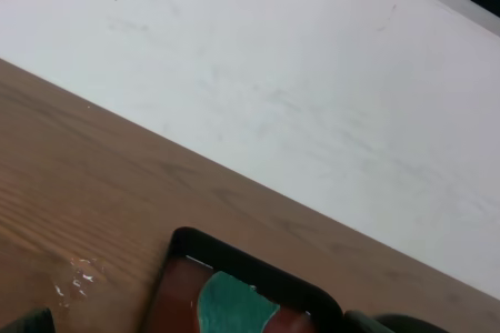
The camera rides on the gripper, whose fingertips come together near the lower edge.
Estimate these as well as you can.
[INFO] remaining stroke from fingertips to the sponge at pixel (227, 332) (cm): 15.4
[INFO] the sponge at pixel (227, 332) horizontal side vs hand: right
